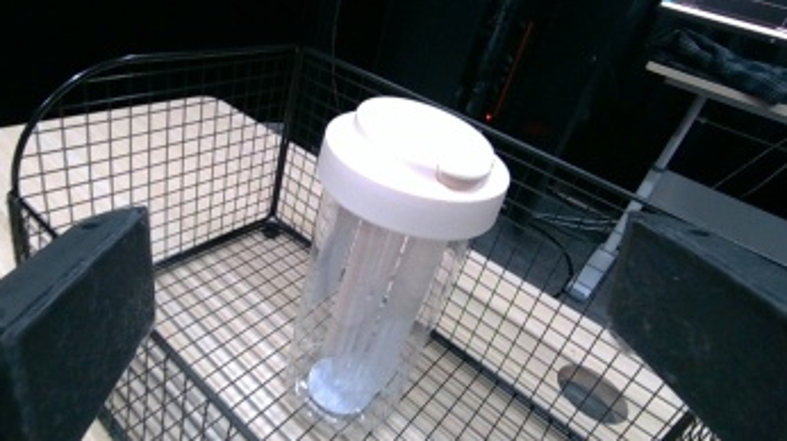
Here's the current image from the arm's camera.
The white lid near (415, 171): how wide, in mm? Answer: Close to 77 mm.
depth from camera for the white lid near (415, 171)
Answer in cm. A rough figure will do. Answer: That's 19 cm.
